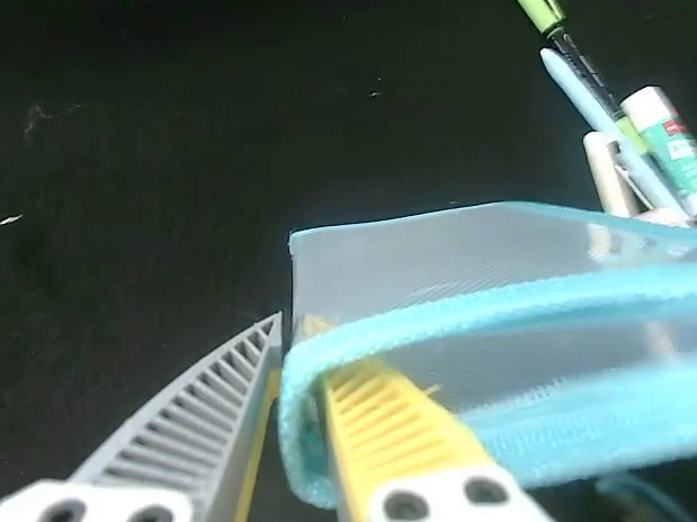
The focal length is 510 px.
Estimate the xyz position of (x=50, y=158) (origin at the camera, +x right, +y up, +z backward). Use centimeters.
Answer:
(-18.1, 6.3, -30.9)

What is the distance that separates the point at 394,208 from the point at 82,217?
184 millimetres

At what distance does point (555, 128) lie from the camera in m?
0.319

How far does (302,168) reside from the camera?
305 mm

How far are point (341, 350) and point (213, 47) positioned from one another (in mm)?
278

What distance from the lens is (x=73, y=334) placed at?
11.33 inches

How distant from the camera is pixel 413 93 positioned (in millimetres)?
316

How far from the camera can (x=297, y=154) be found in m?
0.307

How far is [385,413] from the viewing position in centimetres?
9.7

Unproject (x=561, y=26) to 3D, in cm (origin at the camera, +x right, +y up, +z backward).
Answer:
(13.5, 14.8, -32.6)

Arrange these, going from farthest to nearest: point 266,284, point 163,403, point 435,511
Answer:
point 266,284, point 163,403, point 435,511

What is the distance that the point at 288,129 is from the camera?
0.310 metres

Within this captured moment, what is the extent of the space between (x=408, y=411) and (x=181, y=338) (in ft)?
0.707

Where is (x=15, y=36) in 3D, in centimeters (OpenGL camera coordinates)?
(-21.6, 14.6, -32.6)

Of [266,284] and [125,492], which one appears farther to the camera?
[266,284]

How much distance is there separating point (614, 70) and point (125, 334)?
0.333 m

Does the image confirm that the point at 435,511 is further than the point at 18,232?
No

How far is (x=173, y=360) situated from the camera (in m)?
0.283

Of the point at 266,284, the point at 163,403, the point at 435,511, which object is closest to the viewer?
the point at 435,511

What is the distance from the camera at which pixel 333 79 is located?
0.319m

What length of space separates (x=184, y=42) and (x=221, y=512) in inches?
12.32

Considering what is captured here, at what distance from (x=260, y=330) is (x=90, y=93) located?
0.264m

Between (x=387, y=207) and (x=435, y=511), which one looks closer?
(x=435, y=511)
